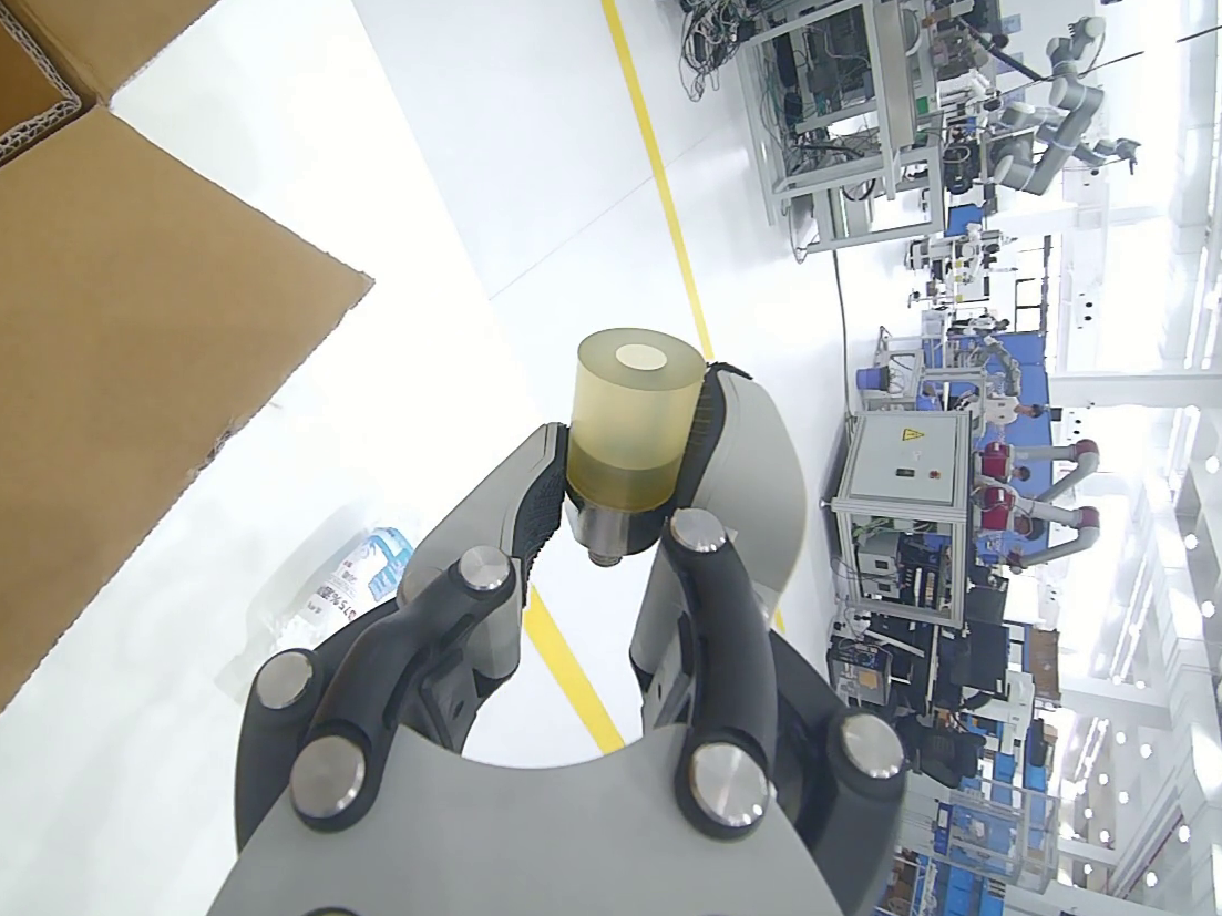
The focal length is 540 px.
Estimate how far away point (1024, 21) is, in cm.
340.0
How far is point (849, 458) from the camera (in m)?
4.34
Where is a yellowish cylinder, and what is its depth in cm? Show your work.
Position in the image: (639, 380)
Opposite edges: (604, 507), (649, 330)
Apparent span = sqrt((649 - 604)^2 + (507 - 330)^2) = 183 px
Real span: about 3.7 cm
Depth = focal length * real span / apparent span = 540 * 3.7 / 183 = 10.9 cm
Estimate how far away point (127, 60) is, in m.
0.18
